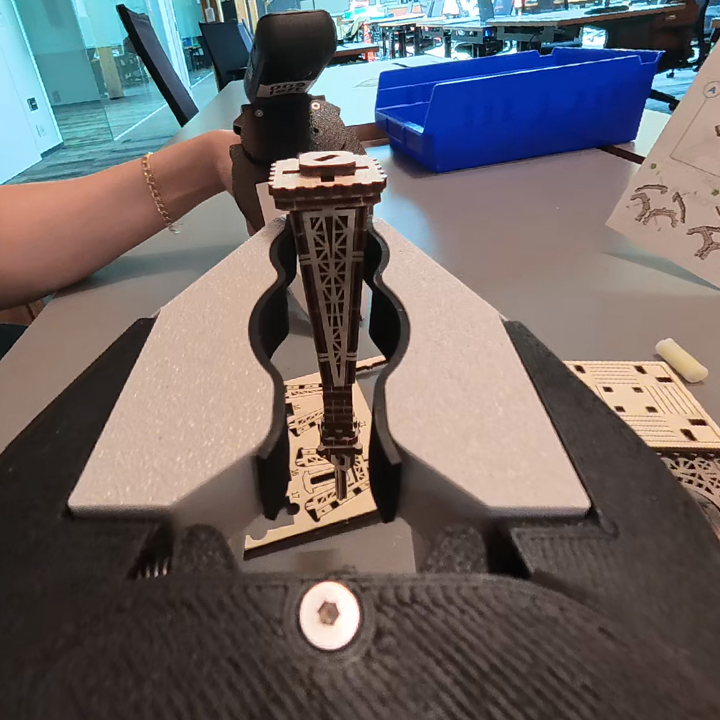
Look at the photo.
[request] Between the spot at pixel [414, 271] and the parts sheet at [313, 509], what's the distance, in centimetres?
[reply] 13.3 cm
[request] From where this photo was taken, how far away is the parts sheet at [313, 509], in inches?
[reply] 8.3 in
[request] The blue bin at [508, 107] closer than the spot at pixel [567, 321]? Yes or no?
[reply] no
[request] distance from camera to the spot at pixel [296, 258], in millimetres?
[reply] 127 mm
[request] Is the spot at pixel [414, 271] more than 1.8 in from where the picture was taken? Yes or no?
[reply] yes
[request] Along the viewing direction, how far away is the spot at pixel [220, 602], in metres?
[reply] 0.055 m
